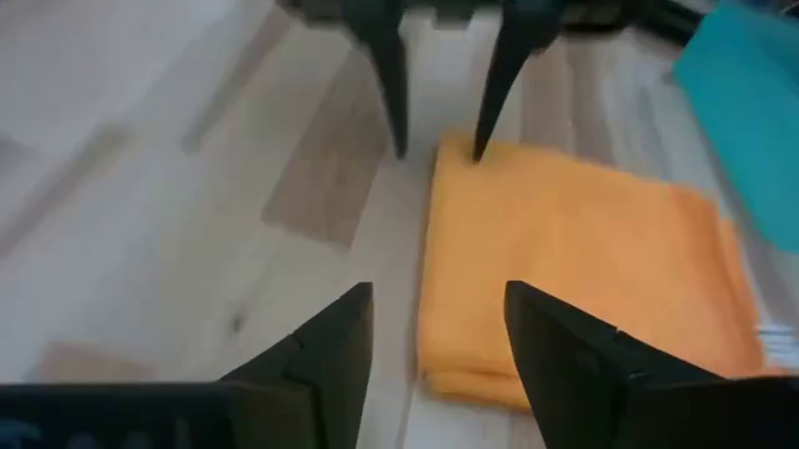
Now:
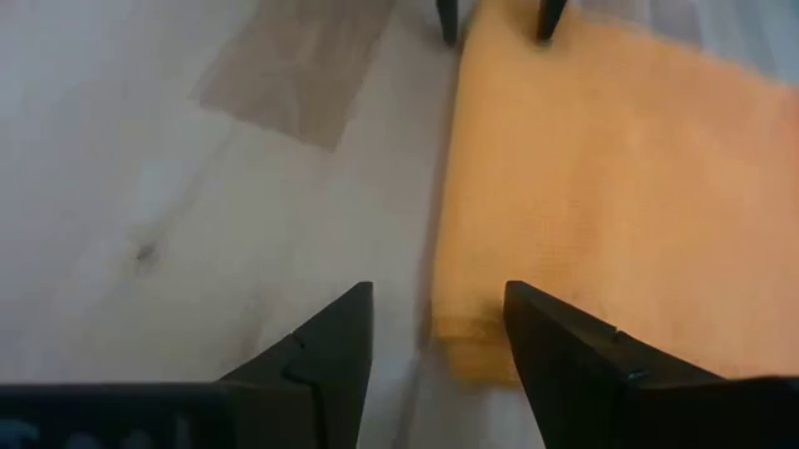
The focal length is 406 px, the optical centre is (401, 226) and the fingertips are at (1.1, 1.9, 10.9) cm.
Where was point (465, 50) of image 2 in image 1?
[436, 175]
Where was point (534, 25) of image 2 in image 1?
[472, 151]
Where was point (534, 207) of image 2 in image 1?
[485, 283]
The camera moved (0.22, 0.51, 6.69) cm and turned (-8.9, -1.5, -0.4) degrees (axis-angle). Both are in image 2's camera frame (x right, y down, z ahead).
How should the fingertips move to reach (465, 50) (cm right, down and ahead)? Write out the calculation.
Same point in image 1: (436, 175)
Lens distortion: small
Corrected for the turn = (436, 175) rotated by (8.9, 1.5, 0.4) degrees = (449, 109)
Shift in y = 109 - 50 = 59 px
Pixels from centre = 109 - 226 = -117 px
Depth = (focal length * move down - pixels from centre * move ahead) / shift = (406 * 0.51 - (-117) * 6.69) / 59 = (207.06 - (-782.73)) / 59 = 989.79 / 59 = 16.8 cm
Right of the camera = (x - centre x) * depth / focal length = (465 - 401) * 16.8 / 406 = 2.6 cm
Down from the camera = (y - centre y) * depth / focal length = (50 - 226) * 16.8 / 406 = -7.3 cm
Offset = (right, down, depth) - fingertips = (2.6, -7.3, 16.8) - (1.1, 1.9, 10.9) = (1.5, -9.2, 5.9) cm
Would closing now pinch that exact spot? no
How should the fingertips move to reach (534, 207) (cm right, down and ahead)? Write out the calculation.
Same point in image 1: (485, 283)
Lens distortion: small
Corrected for the turn = (485, 283) rotated by (8.9, 1.5, 0.4) degrees = (495, 220)
Shift in x = 495 - 534 = -39 px
Pixels from centre = 495 - 401 = 94 px
Depth = (focal length * move right - pixels from centre * move ahead) / shift = (406 * 0.22 - 94 * 6.69) / (-39) = (89.32 - 628.86) / (-39) = -539.54 / (-39) = 13.8 cm
Right of the camera = (x - centre x) * depth / focal length = (534 - 401) * 13.8 / 406 = 4.5 cm
Down from the camera = (y - centre y) * depth / focal length = (207 - 226) * 13.8 / 406 = -0.6 cm
Offset = (right, down, depth) - fingertips = (4.5, -0.6, 13.8) - (1.1, 1.9, 10.9) = (3.4, -2.5, 2.9) cm
Would closing now pinch that exact spot? no
